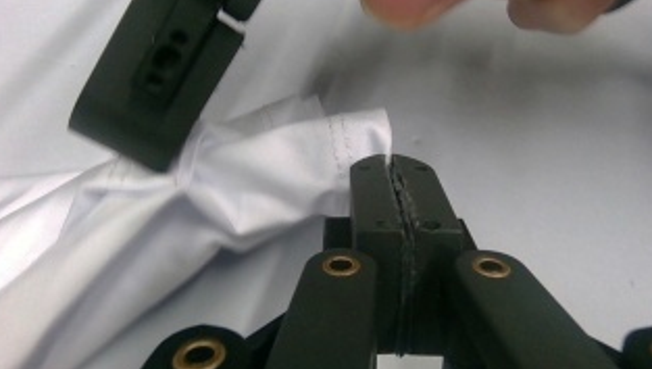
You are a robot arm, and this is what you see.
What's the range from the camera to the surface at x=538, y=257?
About 13.0 cm
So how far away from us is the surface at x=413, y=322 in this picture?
About 7.7 cm
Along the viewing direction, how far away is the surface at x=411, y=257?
About 7.6 cm
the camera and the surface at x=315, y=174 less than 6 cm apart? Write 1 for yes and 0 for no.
0
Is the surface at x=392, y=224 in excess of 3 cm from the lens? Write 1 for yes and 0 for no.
1
